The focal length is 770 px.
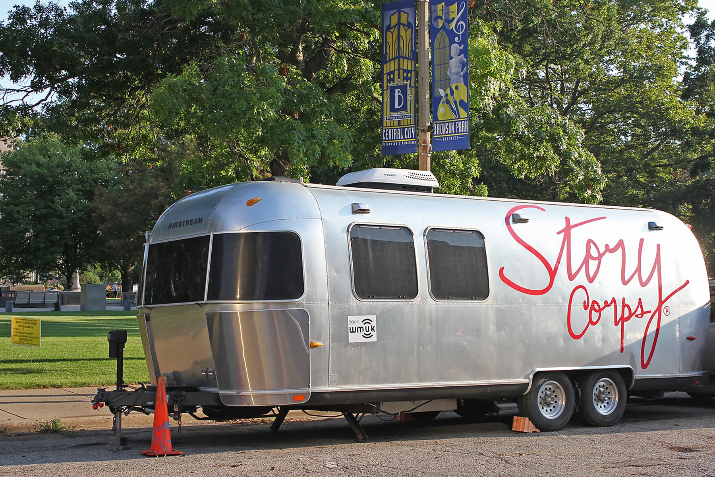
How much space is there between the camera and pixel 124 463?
7547 millimetres

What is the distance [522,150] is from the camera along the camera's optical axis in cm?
1530

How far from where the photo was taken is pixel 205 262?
27.2ft

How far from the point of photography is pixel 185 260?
339 inches

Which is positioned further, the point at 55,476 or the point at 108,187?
the point at 108,187

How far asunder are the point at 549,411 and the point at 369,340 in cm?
296

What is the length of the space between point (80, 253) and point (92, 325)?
1387 inches

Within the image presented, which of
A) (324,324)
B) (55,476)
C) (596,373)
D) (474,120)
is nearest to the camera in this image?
(55,476)

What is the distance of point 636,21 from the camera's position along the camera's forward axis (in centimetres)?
2745

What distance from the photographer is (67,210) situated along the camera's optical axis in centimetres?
5612

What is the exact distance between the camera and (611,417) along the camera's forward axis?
1043 centimetres

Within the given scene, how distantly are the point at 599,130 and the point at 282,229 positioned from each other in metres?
23.9

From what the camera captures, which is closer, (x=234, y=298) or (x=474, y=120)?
(x=234, y=298)

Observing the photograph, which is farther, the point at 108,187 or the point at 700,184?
the point at 108,187

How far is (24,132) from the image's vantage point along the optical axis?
16.1m

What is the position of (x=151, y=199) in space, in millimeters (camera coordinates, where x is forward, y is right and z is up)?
(42656, -11399, 2170)

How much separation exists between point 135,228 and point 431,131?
35263 millimetres

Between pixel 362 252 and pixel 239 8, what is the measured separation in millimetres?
6167

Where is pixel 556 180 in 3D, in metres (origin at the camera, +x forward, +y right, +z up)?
(18.69, 4.83, 1.40)

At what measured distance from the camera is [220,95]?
40.9ft

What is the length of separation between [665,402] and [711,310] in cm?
197

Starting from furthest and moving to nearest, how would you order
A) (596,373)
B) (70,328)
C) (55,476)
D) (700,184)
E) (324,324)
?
(700,184)
(70,328)
(596,373)
(324,324)
(55,476)

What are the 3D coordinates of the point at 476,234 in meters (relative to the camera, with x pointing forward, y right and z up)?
(9.60, 1.48, 0.05)
